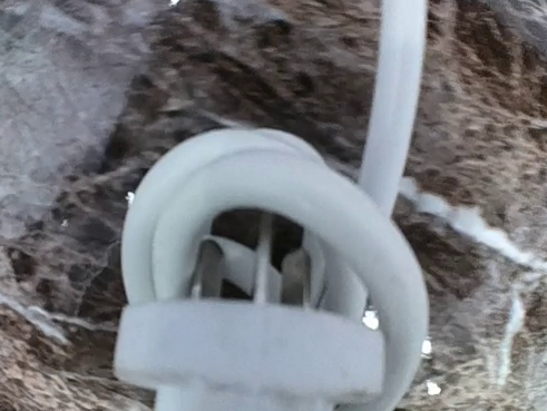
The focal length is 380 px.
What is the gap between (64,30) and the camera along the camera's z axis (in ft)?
0.21

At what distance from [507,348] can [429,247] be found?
47 mm

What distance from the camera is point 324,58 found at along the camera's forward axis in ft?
0.23

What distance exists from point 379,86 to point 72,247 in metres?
0.07

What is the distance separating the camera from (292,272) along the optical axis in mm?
76

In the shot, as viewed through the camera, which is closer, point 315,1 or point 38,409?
point 315,1

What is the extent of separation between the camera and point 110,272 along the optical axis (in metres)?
0.08

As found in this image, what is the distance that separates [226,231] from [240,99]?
0.086ft

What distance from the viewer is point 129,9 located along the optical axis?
6.5 centimetres

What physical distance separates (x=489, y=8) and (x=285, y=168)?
5.9 centimetres

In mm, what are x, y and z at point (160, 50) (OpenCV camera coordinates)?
(-21, -30, 68)

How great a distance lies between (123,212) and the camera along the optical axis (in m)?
0.08

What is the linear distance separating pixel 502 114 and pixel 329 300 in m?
0.06

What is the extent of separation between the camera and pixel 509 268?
84 mm

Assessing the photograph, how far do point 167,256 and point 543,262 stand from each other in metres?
0.09

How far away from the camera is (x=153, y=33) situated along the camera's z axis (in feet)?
0.22

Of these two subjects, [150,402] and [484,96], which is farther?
[150,402]

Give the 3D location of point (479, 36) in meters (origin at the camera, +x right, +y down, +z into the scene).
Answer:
(0.044, -0.035, 0.067)

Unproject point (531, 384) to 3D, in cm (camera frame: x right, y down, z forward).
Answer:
(8.7, 5.8, 9.8)

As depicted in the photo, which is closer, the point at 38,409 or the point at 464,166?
the point at 464,166

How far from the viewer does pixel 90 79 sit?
0.226 ft
